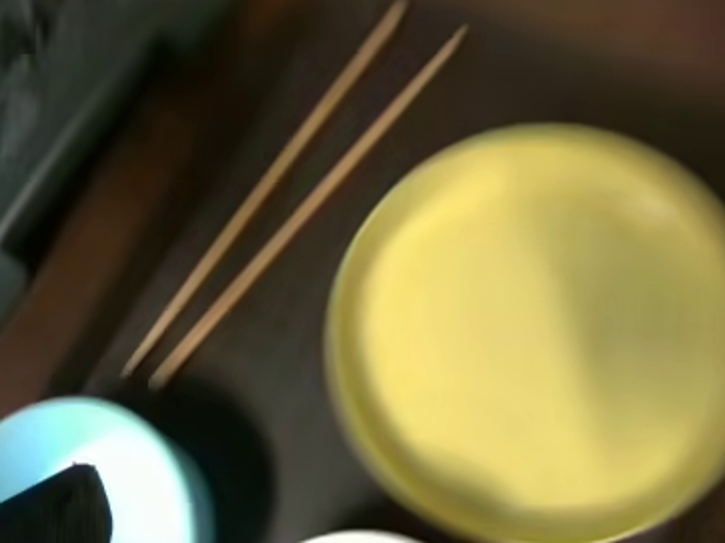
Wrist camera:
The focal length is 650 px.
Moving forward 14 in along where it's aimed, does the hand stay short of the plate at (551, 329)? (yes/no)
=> no
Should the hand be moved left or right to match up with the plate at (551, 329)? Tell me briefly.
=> My answer: right.
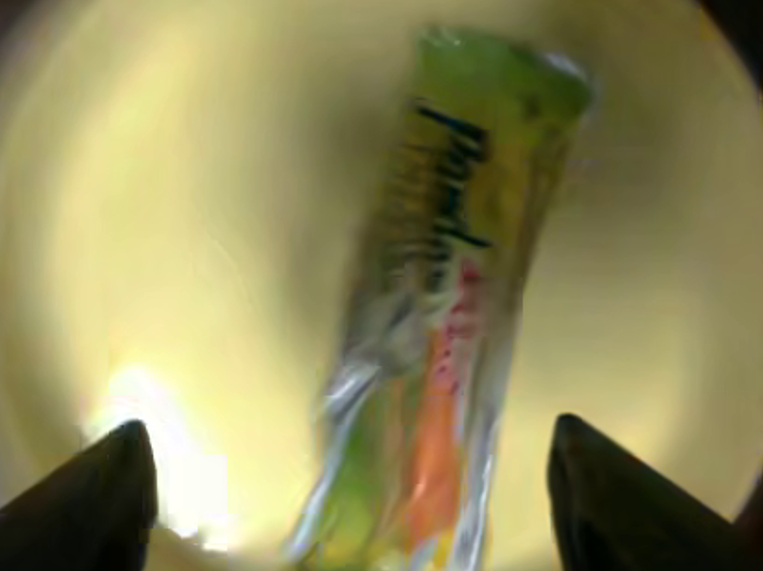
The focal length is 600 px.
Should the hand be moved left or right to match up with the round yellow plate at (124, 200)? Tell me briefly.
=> My answer: left.
